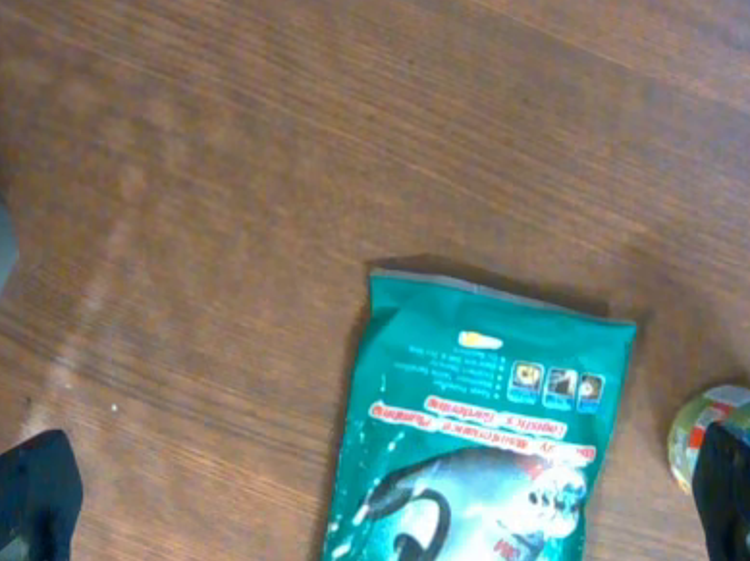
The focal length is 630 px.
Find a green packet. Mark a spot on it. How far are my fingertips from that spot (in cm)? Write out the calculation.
Where the fingertips would meet: pixel (385, 463), depth ≈ 9.5 cm
Green packet: pixel (490, 369), depth ≈ 31.2 cm
Forward = object depth - fingertip depth = 31.2 - 9.5 = 21.7 cm
Right of the fingertips ≈ 5.0 cm
Down from the fingertips ≈ 3.0 cm
Straight-line distance = sqrt(forward^2 + right^2 + down^2) = sqrt(21.7^2 + 5.0^2 + 3.0^2) = 22.5 cm
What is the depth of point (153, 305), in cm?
33.1
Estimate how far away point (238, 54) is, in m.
0.345
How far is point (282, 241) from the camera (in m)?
0.337
